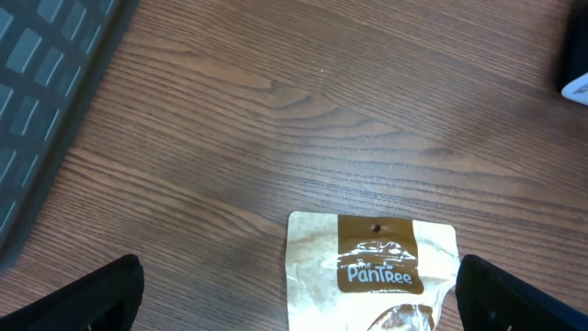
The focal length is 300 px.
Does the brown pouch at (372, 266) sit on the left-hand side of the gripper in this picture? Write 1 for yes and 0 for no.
0

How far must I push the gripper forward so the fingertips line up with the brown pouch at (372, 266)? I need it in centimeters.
Approx. 11.4 centimeters.

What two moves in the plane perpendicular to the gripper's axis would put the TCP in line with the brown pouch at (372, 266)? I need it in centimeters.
6.5 centimeters right / 11.0 centimeters down.

